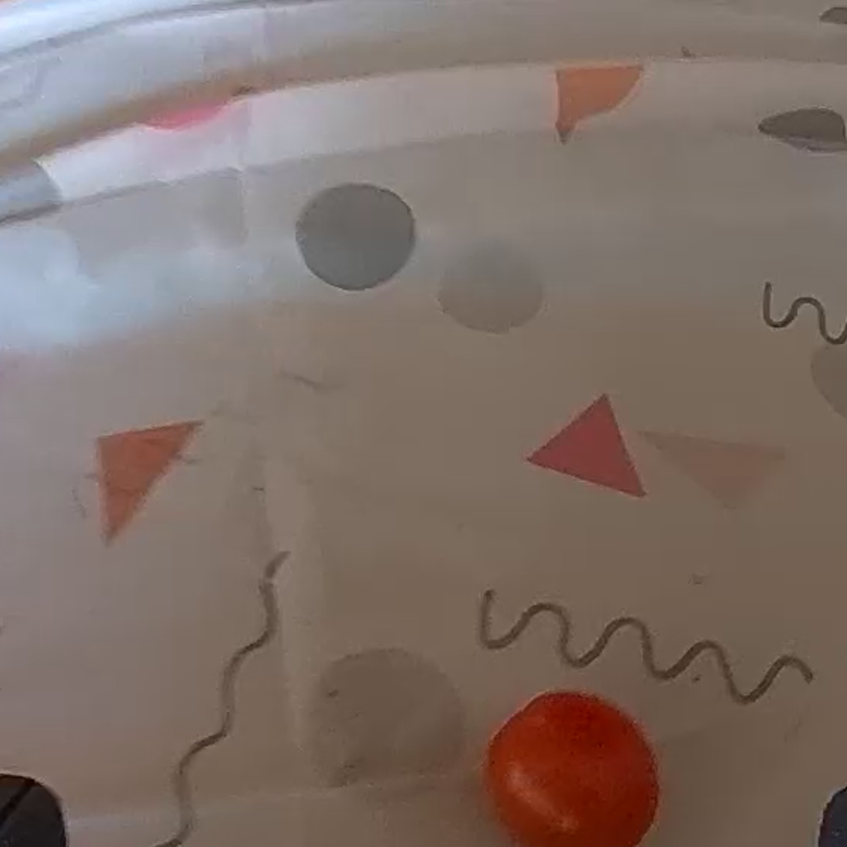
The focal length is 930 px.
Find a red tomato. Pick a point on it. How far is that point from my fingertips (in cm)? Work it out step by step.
Where the fingertips would meet: at (440, 753), depth ≈ 13.1 cm
Red tomato: at (569, 771), depth ≈ 14.9 cm
Ahead = object depth - fingertip depth = 14.9 - 13.1 = 1.8 cm
Right of the fingertips ≈ 2.1 cm
Down from the fingertips ≈ 0.8 cm
Straight-line distance = √(ahead² + right² + down²) = √(1.8² + 2.1² + 0.8²) = 2.9 cm
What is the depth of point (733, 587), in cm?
18.8
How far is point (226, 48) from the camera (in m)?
0.274
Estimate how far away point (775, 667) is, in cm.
17.8
